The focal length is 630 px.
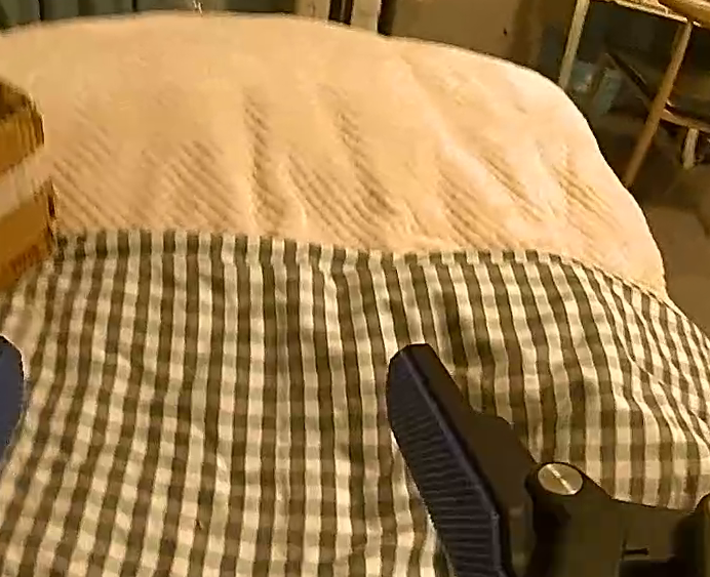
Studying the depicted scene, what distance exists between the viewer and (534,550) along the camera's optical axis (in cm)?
7.8

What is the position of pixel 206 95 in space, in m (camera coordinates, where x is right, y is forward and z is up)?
(-0.133, 0.546, 0.175)

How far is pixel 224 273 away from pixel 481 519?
14.92 inches

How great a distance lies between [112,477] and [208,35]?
483 millimetres

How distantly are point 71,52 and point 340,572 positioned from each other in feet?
1.815

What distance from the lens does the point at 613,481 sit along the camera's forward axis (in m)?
0.336

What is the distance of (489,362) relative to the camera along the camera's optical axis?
0.391 meters

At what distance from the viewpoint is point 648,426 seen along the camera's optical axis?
34.2cm

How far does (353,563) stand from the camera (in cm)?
34.5

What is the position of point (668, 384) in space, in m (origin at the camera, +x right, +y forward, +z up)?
(0.206, 0.374, -0.069)

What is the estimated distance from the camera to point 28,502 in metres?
0.324

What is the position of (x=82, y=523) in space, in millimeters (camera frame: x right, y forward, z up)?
(-148, 325, -142)

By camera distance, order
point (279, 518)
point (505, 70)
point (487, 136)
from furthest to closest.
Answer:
point (505, 70), point (487, 136), point (279, 518)

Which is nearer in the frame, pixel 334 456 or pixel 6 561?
pixel 6 561

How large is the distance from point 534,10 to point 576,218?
175.3cm

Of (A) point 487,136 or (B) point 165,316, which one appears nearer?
(B) point 165,316

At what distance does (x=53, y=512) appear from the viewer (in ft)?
1.063

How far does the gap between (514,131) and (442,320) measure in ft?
1.082

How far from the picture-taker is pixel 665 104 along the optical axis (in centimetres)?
161.6

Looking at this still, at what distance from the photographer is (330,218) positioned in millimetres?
526

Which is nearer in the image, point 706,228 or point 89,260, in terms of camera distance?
point 89,260

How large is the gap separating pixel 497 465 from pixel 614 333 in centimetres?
33.8

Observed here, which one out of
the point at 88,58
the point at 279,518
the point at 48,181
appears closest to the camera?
the point at 279,518
